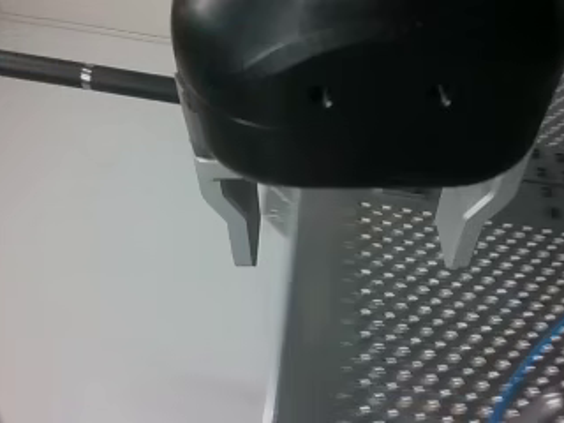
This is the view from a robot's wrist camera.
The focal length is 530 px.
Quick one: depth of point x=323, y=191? 50.9 cm
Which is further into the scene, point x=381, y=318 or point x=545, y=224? point x=545, y=224
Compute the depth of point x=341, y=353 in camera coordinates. 39.8 cm
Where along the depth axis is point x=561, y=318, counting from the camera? 44.2 cm
